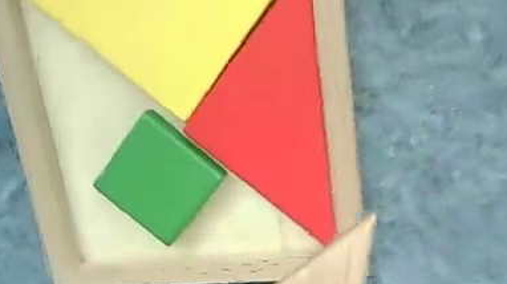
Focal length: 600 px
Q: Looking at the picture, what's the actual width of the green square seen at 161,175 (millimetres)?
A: 36 mm
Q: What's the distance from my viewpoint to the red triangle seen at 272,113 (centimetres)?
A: 20.1 cm
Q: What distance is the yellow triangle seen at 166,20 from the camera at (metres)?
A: 0.197 m
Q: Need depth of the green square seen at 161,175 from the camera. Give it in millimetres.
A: 211 mm
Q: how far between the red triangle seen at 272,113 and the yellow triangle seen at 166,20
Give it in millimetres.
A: 46 mm
